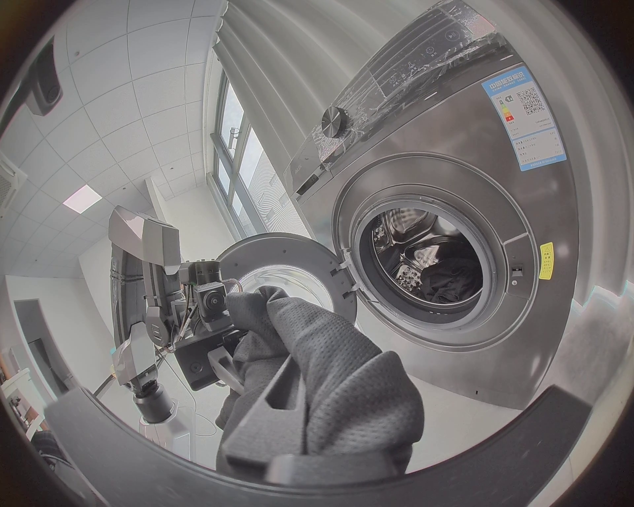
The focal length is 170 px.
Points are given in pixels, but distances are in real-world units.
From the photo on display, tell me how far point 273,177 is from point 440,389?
6.884 ft

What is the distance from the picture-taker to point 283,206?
193.3cm

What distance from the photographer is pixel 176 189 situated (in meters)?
2.973

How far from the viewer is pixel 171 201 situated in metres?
3.081

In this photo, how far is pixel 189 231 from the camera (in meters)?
3.253

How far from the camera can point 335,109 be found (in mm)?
245

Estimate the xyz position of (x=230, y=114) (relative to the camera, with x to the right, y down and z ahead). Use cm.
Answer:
(-115.7, -185.2, 174.6)

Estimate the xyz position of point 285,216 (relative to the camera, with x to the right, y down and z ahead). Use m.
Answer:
(-0.375, -0.443, 2.003)

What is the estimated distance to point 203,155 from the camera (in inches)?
104.96

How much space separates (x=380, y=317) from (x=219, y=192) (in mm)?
4195

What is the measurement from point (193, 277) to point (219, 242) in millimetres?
4012

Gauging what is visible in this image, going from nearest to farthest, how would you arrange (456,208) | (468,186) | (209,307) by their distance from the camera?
(209,307) → (468,186) → (456,208)

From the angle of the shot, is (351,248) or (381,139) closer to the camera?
(381,139)

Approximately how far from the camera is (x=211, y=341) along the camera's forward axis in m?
0.136

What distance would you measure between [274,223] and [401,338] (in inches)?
87.09

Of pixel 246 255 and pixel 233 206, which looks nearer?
pixel 246 255

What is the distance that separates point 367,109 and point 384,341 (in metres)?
0.639

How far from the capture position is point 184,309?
0.201m

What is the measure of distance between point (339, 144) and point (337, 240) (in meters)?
0.252

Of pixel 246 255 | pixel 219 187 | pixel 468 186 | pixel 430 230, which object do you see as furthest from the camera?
pixel 219 187

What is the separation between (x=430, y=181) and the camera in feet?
0.694

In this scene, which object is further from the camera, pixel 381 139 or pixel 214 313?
pixel 381 139

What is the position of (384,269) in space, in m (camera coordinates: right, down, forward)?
(0.200, 0.048, 0.492)
